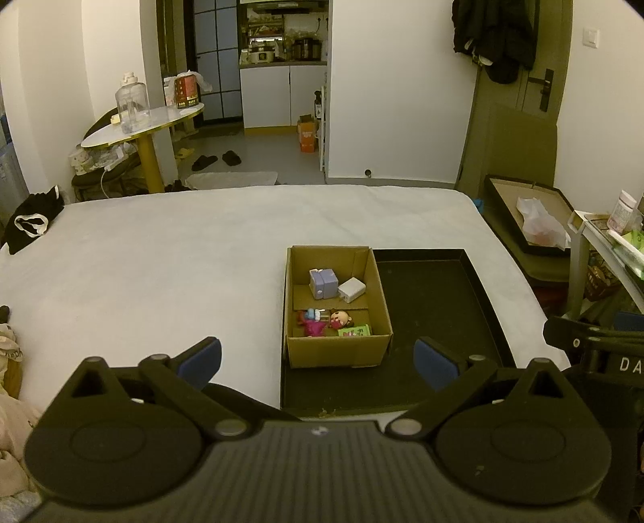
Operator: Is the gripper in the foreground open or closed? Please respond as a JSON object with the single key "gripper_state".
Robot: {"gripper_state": "open"}
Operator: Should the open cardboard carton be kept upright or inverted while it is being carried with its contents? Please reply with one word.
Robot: Upright
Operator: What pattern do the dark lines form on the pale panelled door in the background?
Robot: A rectangular grid
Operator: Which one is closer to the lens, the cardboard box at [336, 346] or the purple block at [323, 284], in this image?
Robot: The cardboard box.
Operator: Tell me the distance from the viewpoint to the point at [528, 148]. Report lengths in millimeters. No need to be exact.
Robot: About 879 millimetres.
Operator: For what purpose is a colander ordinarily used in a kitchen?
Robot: Draining liquid from food
